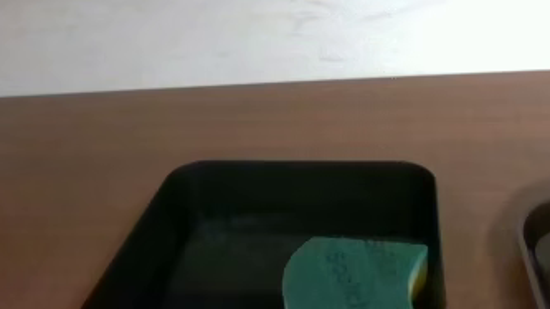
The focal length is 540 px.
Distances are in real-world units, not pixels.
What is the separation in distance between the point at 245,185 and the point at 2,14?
1.436 ft

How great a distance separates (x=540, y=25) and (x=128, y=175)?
0.444 metres

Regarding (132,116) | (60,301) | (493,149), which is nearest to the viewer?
(60,301)

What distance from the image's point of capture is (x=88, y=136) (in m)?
0.561

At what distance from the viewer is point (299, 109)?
557mm

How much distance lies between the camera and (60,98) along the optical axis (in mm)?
664

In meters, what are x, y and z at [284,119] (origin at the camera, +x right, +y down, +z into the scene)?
(0.010, -0.034, 0.539)

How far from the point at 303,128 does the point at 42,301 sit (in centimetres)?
27.5

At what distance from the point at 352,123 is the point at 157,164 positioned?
18.7cm

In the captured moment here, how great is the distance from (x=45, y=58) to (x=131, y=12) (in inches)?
5.21

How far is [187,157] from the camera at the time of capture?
0.497 m

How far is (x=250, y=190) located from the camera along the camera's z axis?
391mm

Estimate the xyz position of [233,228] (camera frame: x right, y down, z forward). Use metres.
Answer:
(-0.030, 0.054, 0.391)

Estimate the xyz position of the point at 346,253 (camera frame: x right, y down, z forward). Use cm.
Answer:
(4.0, 5.5, 29.6)

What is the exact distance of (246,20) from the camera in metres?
0.609

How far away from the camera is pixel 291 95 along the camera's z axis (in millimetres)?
589

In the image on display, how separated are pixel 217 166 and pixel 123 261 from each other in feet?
0.336

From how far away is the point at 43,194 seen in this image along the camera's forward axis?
471mm

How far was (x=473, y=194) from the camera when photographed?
0.395 metres

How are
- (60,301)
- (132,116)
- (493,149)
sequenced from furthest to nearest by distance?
1. (132,116)
2. (493,149)
3. (60,301)

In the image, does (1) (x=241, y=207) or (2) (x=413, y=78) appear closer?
(1) (x=241, y=207)

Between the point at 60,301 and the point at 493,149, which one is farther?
the point at 493,149

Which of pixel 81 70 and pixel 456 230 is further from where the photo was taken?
pixel 81 70
